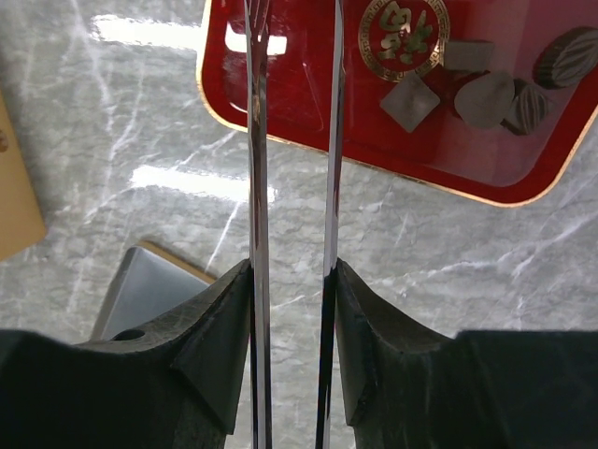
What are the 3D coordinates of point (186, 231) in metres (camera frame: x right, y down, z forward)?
(-0.100, 0.007, 0.308)

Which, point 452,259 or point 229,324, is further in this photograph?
point 452,259

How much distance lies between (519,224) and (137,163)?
294mm

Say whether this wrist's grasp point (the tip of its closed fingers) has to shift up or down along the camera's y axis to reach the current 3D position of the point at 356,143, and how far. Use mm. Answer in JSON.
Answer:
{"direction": "up", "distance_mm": 73}

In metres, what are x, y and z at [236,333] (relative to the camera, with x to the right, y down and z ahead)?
(-0.021, 0.034, 0.113)

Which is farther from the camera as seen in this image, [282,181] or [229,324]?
[282,181]

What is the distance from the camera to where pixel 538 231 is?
0.872 feet

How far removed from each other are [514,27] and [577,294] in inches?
7.95

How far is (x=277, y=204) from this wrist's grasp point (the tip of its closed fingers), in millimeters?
142

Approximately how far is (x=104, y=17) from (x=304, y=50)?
0.141m

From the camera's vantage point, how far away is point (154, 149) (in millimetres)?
283

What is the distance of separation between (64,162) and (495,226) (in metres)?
0.343

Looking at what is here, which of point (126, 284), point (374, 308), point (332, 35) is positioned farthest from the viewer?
point (126, 284)

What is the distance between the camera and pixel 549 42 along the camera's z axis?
218 millimetres

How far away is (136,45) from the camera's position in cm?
25.4

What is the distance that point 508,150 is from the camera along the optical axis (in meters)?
0.244

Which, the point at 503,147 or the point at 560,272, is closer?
the point at 503,147

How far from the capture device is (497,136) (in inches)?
9.51

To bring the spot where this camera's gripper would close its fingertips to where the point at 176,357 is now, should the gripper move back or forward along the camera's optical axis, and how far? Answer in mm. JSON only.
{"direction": "back", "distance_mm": 85}

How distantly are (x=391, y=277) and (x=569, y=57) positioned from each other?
18.4 cm

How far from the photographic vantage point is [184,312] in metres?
0.092

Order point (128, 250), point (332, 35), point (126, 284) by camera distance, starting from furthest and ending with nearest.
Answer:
point (126, 284) → point (128, 250) → point (332, 35)

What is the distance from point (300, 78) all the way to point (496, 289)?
219mm

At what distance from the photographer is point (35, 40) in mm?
263

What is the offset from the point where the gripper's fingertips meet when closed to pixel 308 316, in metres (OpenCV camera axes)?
(0.008, 0.064, 0.175)

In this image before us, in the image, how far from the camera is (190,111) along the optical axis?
0.267 meters

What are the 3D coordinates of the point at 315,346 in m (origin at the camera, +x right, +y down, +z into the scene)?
(0.009, 0.114, 0.337)
